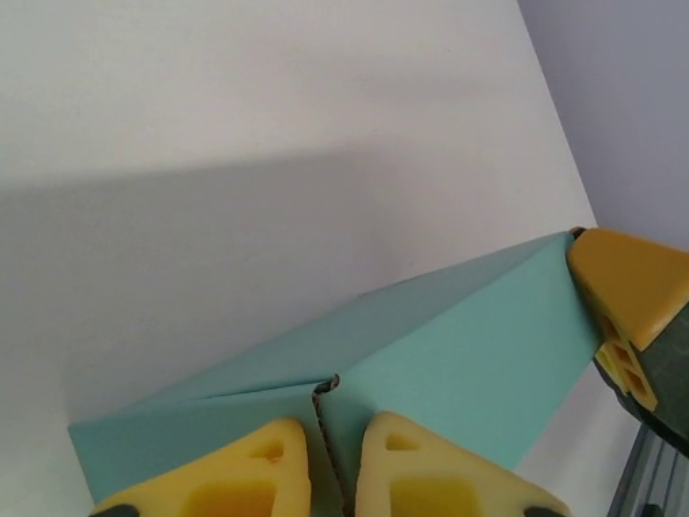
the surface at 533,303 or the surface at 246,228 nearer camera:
The surface at 533,303.
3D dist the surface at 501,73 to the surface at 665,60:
21.3 cm.
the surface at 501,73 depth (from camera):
44.3 cm.
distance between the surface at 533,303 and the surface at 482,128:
25.9 cm.
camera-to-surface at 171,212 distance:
18.1 cm.
